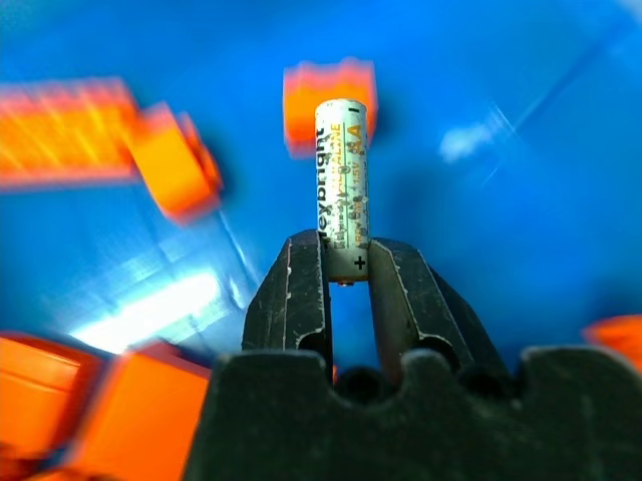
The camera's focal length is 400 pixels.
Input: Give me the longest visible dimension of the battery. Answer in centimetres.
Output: 5 cm.
